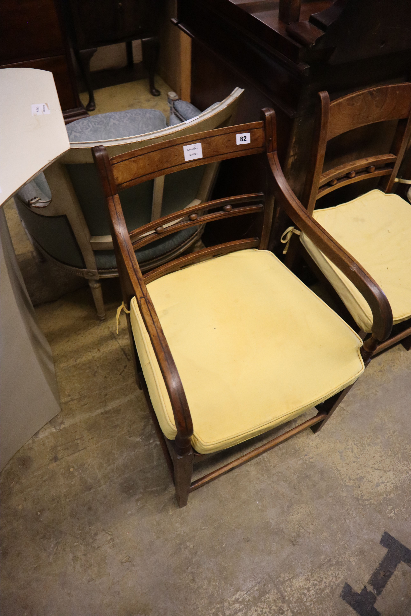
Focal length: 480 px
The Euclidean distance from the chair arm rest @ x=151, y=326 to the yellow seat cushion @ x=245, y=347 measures 24.0 cm.
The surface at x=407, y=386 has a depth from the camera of 141.5 cm.
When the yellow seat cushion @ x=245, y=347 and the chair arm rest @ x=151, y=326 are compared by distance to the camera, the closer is the chair arm rest.
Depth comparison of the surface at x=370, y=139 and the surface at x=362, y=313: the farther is the surface at x=370, y=139.
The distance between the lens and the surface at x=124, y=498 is 117.0 cm.
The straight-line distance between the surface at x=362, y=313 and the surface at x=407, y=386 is 47.2 cm.
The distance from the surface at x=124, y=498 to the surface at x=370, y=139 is 113.5 cm.
